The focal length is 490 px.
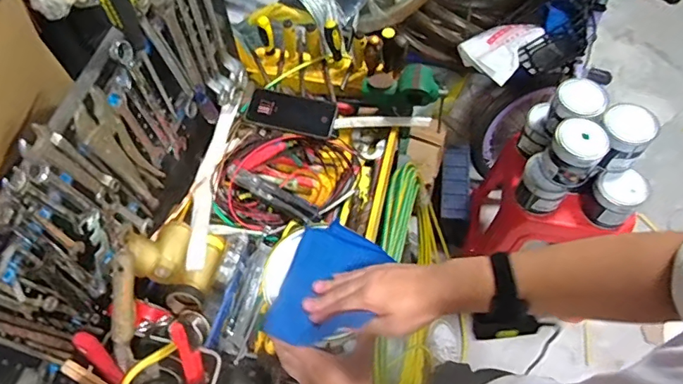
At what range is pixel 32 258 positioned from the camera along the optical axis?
0.500 m

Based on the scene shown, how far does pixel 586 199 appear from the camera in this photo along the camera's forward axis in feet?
3.575

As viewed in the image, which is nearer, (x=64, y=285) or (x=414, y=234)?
(x=64, y=285)

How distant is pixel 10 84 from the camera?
64.7 centimetres

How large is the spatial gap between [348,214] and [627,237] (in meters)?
0.499

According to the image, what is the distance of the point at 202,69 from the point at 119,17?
23.6 cm

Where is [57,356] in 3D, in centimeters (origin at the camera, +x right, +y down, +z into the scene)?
(-33.3, 19.3, 56.8)

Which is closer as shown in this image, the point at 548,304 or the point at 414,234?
the point at 548,304

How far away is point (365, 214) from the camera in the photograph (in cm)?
86.1

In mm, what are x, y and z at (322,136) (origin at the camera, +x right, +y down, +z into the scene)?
(-34, -101, 888)

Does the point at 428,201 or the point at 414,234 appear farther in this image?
the point at 414,234

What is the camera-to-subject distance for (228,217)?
831 mm

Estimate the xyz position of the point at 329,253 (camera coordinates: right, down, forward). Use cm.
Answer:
(-1.5, 7.7, 61.0)

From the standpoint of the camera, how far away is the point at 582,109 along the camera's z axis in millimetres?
999

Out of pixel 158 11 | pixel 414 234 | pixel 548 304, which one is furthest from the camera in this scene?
pixel 414 234

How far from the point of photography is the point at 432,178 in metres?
1.458

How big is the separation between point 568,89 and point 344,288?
2.415ft

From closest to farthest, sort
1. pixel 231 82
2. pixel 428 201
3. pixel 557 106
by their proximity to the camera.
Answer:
pixel 231 82 → pixel 557 106 → pixel 428 201

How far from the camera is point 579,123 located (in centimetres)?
97.6

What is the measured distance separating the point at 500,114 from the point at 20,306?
4.500ft

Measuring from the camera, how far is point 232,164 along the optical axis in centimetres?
87.3

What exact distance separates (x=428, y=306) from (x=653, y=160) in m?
1.364

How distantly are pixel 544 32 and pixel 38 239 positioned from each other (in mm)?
1217
